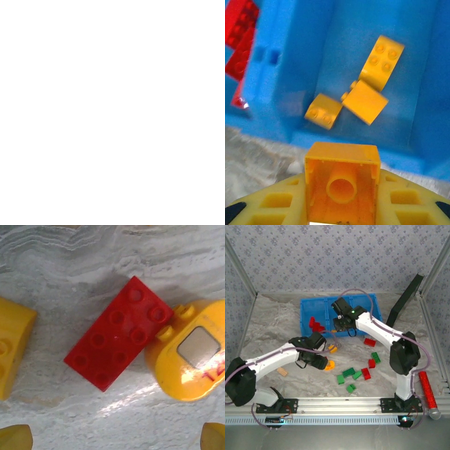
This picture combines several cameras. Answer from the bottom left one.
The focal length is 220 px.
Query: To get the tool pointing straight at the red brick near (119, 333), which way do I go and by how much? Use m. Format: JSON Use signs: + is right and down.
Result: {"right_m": 0.002, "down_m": -0.027}
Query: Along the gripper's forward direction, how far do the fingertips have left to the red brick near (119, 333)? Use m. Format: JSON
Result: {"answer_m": 0.050}
